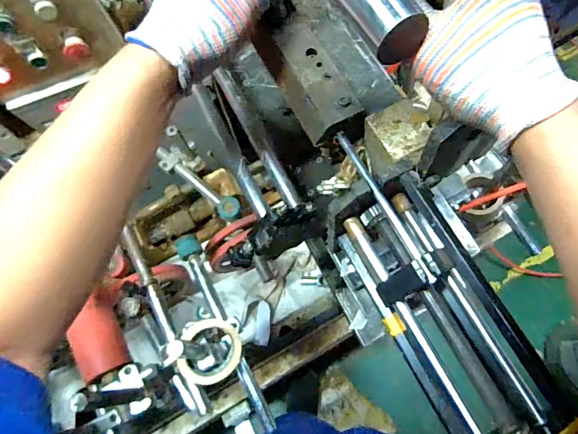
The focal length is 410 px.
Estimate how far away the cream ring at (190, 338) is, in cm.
69.7
